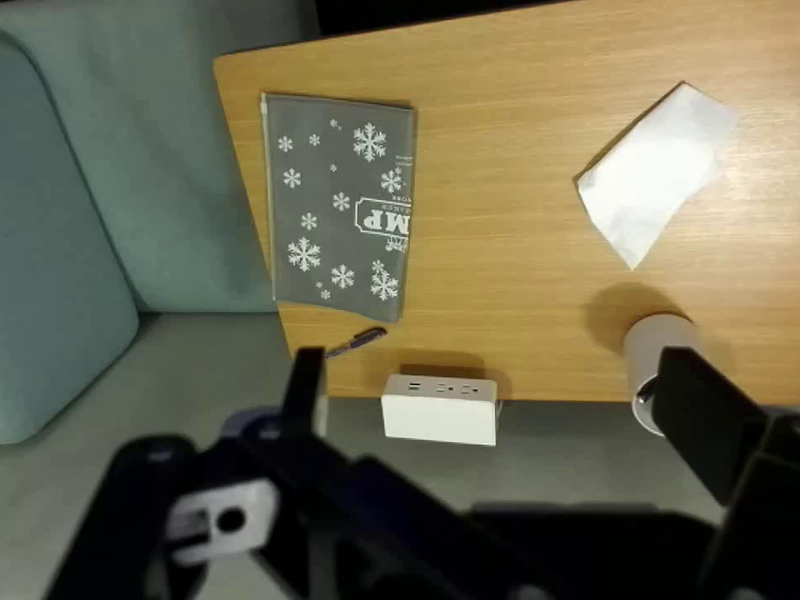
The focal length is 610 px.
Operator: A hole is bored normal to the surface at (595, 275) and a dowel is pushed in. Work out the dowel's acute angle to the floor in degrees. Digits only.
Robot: 90
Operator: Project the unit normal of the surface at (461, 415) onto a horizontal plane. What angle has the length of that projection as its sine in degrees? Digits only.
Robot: 1
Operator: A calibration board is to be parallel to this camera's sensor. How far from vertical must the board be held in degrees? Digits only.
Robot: 58
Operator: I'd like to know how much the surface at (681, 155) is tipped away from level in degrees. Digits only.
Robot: 0
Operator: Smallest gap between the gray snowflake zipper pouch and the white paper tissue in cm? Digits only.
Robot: 17.8
